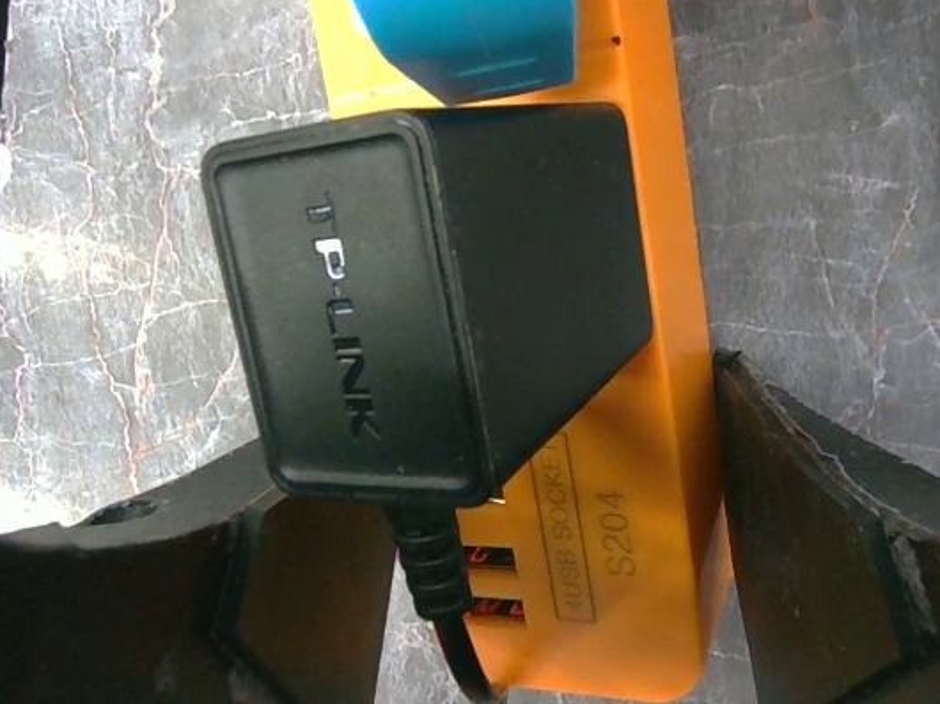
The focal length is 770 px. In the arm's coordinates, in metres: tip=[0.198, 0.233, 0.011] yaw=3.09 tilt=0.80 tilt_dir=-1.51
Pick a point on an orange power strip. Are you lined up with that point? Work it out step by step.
Orange power strip: at (600, 543)
Going straight down, the gripper lands at: (564, 367)
Error right in the picture ≈ 0.009 m
Error up in the picture ≈ -0.021 m
Picture right, in the arm's axes = (cos(yaw), sin(yaw)) = (cos(3.09), sin(3.09)) = (-0.999, 0.052)
Picture up, in the arm's axes = (-sin(yaw), cos(yaw)) = (-0.052, -0.999)
Move = error right * picture right + error up * picture up = 0.009 * (-0.999, 0.052) + (-0.021) * (-0.052, -0.999) = (-0.008, 0.021) m
Goal = tip + move = (0.198, 0.233) + (-0.008, 0.021) = (0.190, 0.254) m
Distance to move = sqrt((-0.008)^2 + 0.021^2) = 0.022 m
Lined up (within 0.02 m)? 0.022 >= 0.02, so no
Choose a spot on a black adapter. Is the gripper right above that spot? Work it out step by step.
Black adapter: at (428, 233)
Going straight down, the gripper lands at: (564, 367)
Error right in the picture ≈ 0.000 m
Error up in the picture ≈ 0.029 m
Picture right, in the arm's axes = (cos(yaw), sin(yaw)) = (cos(3.09), sin(3.09)) = (-0.999, 0.052)
Picture up, in the arm's axes = (-sin(yaw), cos(yaw)) = (-0.052, -0.999)
Move = error right * picture right + error up * picture up = 0.000 * (-0.999, 0.052) + 0.029 * (-0.052, -0.999) = (-0.002, -0.029) m
Goal = tip + move = (0.198, 0.233) + (-0.002, -0.029) = (0.196, 0.204) m
Distance to move = sqrt((-0.002)^2 + (-0.029)^2) = 0.029 m
Lined up (within 0.02 m)? 0.029 >= 0.02, so no
